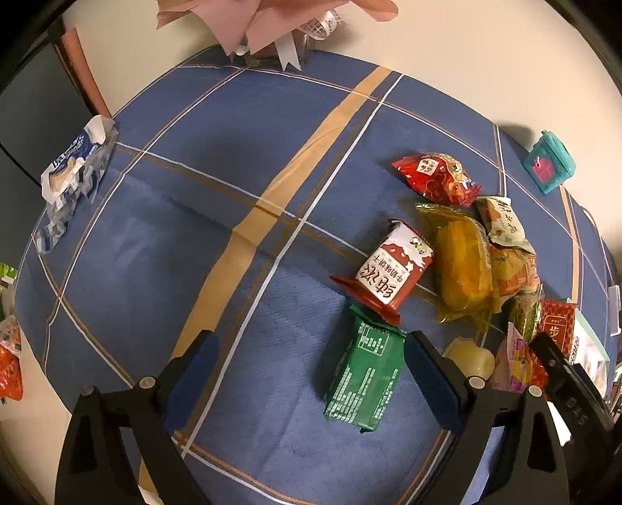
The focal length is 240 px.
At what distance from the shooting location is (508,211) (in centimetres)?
19.0

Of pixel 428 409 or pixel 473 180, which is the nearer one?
pixel 428 409

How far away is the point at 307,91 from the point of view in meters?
0.264

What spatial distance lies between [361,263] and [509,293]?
138 mm

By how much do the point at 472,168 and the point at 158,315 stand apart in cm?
37.6

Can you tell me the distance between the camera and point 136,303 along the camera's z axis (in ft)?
0.560

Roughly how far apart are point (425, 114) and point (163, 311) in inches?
15.53

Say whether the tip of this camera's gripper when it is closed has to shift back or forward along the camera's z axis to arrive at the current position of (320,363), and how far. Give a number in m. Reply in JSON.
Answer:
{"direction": "forward", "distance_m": 0.035}

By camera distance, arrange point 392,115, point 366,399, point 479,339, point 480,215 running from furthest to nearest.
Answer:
point 392,115
point 480,215
point 479,339
point 366,399

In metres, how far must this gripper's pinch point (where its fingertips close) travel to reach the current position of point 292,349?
0.047

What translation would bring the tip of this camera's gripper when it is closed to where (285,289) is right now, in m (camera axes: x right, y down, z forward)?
(-0.018, -0.018, 0.051)

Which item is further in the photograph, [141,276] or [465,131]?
[465,131]

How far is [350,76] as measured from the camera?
28.6 centimetres

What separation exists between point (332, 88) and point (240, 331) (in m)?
0.328

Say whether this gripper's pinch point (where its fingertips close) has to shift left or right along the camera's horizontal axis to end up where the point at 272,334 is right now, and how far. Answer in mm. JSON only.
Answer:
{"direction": "left", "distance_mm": 27}

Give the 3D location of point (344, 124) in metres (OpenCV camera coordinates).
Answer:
(0.040, -0.166, 0.241)

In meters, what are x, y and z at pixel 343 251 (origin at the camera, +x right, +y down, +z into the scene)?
(0.027, -0.012, 0.192)

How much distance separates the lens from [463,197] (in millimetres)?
173

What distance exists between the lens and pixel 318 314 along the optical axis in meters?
0.177

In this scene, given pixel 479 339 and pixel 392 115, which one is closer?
pixel 479 339

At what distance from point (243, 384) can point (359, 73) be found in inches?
17.62

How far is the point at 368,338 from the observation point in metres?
0.150

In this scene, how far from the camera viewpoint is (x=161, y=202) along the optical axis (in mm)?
202

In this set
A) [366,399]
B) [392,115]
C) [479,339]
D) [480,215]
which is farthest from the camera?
[392,115]

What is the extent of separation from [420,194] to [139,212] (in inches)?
11.35

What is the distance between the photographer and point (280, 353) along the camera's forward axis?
0.167m

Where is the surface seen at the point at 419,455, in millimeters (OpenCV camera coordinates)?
(93, 162, 140)
